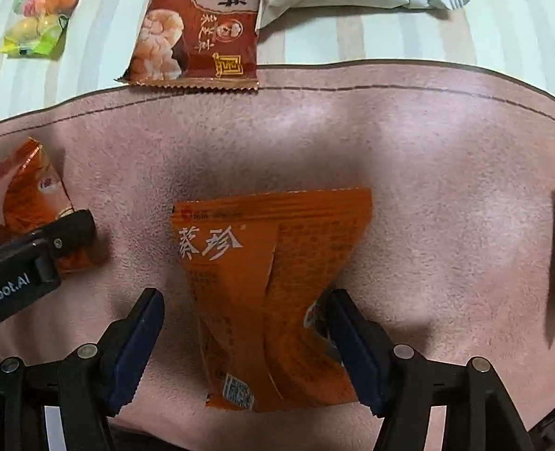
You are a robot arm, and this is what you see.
1. From where the camera stands, is the surface at x=279, y=306 or the surface at x=60, y=172 closer?
The surface at x=279, y=306.
2. Taking depth into account, what's the distance between the surface at x=60, y=172 and the surface at x=279, y=306?
0.142 m.
3. Based on this photo, what's the distance between the surface at x=315, y=262 and the surface at x=294, y=54?
0.083 m.
4. Work out how far the surface at x=183, y=357 is from the surface at x=25, y=199.
0.128 m.
5. Is the surface at x=25, y=199 out past 0.07 m from the camera? True or false?
True.
6. Say the depth of the surface at x=294, y=54.
0.104 m.
